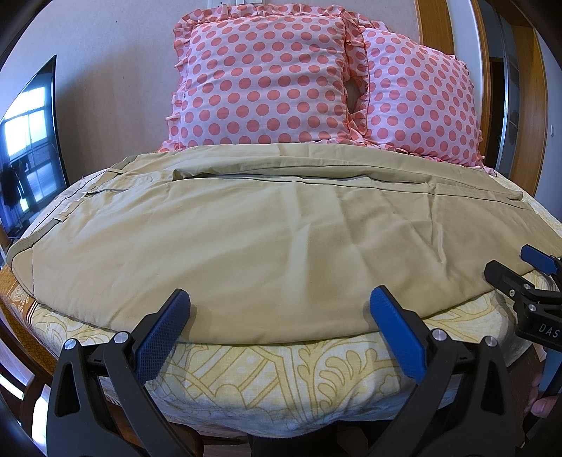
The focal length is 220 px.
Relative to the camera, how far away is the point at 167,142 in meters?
0.503

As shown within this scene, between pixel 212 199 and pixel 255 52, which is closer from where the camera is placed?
pixel 212 199

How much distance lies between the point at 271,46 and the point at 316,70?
0.125 meters

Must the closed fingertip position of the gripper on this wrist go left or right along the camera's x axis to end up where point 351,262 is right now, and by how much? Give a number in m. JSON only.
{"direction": "right", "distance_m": 0.048}

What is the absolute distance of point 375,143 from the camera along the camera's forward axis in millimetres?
462

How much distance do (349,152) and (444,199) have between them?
189 mm

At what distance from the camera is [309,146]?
38.7cm

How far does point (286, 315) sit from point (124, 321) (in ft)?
0.310

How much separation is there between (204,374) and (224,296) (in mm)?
48

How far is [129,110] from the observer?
51.1 centimetres

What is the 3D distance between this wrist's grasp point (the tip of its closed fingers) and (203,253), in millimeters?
61

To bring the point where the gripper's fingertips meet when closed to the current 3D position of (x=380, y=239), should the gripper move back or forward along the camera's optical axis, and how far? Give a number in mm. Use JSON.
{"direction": "forward", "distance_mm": 29}

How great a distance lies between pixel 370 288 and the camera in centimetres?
12.0

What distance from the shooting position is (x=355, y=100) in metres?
0.509

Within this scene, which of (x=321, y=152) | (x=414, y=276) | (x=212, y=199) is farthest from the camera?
(x=321, y=152)

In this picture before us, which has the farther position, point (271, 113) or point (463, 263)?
point (271, 113)

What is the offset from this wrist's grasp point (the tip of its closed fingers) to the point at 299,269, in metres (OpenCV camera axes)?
(0.012, -0.009, 0.005)

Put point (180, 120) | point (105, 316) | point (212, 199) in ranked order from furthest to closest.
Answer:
point (180, 120) > point (212, 199) > point (105, 316)

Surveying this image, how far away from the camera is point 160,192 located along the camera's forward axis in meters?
0.234

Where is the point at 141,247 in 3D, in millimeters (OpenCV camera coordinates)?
(-114, 15, 152)

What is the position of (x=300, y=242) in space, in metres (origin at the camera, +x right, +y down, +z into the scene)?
(0.015, 0.010, 0.159)

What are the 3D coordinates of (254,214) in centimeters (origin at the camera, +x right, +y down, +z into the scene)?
(-2.4, -1.4, 19.6)

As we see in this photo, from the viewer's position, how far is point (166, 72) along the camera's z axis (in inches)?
18.14

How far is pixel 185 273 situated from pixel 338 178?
221mm

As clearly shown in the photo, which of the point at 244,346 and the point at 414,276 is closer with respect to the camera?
the point at 244,346

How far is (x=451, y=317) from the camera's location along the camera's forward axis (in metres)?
0.092

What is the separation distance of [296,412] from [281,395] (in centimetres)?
1.1
